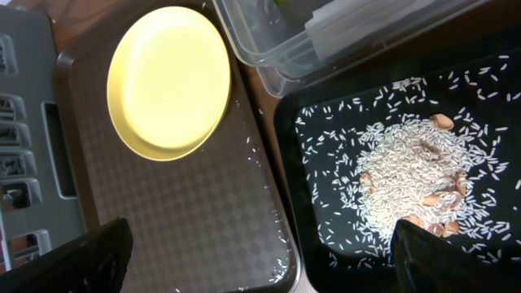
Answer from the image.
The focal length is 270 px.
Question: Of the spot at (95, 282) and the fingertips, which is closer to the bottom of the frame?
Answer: the spot at (95, 282)

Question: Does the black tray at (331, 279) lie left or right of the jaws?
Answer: right

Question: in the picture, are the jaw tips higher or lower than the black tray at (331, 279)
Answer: higher

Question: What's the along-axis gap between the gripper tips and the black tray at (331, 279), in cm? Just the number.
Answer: 10.6

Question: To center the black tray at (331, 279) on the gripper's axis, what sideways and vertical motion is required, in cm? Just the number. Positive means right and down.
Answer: (7.0, 15.2)

